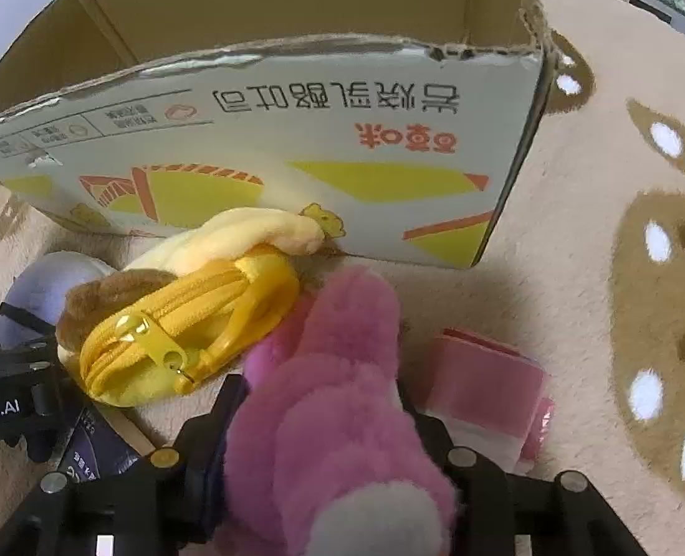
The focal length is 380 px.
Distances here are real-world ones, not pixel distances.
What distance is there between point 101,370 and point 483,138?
4.94 inches

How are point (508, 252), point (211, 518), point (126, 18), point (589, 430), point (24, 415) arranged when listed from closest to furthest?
point (211, 518)
point (24, 415)
point (589, 430)
point (508, 252)
point (126, 18)

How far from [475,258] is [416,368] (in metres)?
0.05

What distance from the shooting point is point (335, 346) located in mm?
97

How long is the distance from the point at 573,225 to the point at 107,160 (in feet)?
0.65

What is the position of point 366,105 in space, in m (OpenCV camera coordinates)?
(0.006, -0.039, 0.081)

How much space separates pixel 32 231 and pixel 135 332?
0.713 ft

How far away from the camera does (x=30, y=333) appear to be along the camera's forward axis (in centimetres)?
13.5

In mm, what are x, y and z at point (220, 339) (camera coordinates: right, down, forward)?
(-33, 17, 101)

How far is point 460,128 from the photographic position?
0.272 ft

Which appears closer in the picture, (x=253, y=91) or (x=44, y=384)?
(x=253, y=91)

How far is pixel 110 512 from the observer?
2.22 inches

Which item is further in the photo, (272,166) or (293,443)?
(272,166)

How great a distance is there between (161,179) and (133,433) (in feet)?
0.35

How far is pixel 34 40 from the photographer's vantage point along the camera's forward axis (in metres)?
0.14

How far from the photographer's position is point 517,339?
14.5 cm

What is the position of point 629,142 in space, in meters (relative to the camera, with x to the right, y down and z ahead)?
(0.171, -0.080, 0.170)

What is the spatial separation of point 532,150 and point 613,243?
6.4 centimetres

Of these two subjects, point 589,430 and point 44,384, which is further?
point 589,430

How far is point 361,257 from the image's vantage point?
0.17 metres

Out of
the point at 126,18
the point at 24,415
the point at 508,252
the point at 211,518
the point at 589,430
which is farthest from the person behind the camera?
the point at 126,18

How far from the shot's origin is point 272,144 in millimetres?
100

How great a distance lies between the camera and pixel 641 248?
14.8cm
